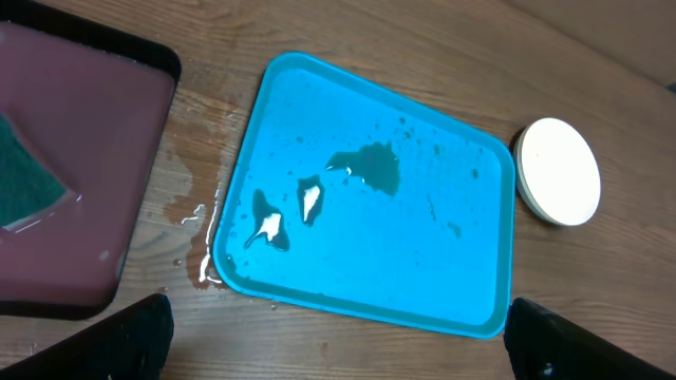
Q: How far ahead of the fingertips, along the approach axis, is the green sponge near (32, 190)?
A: 7.4 in from the fingertips.
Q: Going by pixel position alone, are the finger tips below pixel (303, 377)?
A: No.
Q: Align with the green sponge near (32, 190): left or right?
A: The answer is left.
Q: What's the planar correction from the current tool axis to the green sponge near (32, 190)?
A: Shift 10.3 in left and 2.2 in down.
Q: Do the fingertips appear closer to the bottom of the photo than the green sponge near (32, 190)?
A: Yes.
